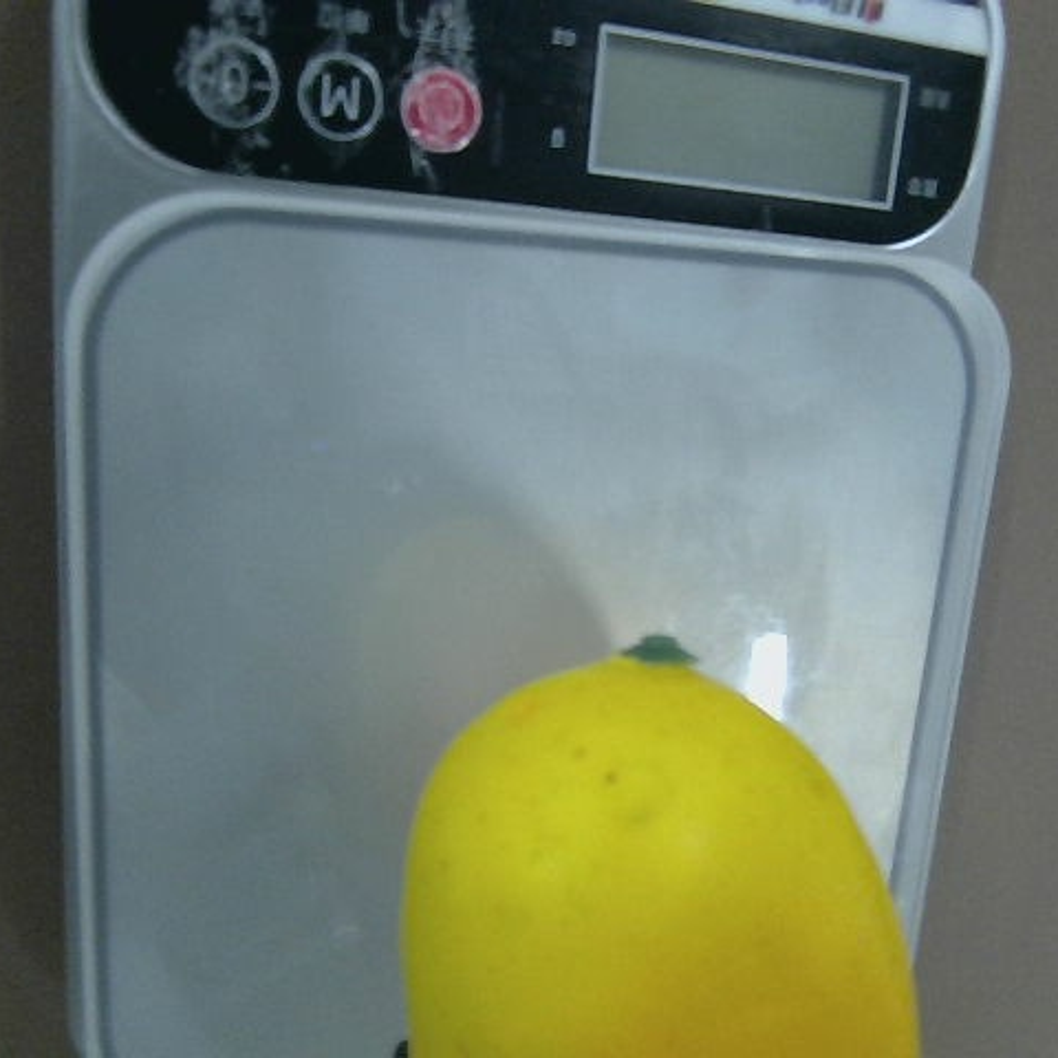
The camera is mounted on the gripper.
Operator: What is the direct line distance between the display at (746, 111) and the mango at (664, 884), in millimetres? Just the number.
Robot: 115
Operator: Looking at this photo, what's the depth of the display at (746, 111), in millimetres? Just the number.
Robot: 158
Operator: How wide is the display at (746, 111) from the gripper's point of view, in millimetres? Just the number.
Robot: 21
